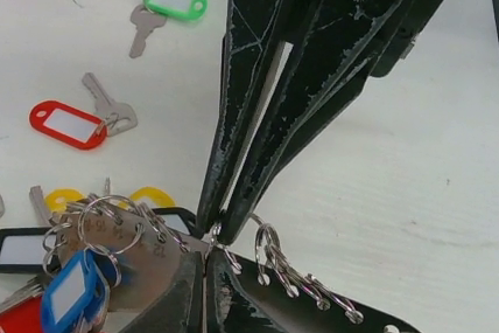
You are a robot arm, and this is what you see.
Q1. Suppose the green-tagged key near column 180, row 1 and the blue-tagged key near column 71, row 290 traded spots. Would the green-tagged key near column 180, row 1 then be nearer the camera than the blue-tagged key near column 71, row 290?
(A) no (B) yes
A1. B

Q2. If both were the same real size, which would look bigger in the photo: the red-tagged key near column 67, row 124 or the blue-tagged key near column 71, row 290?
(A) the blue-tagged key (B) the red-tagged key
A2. A

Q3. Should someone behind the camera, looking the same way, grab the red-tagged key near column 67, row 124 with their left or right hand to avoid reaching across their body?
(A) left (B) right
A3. A

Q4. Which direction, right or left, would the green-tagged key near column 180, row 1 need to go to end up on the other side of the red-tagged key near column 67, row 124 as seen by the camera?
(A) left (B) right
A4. A

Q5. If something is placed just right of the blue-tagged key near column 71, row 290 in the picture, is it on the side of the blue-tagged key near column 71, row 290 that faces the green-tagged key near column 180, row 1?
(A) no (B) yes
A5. B

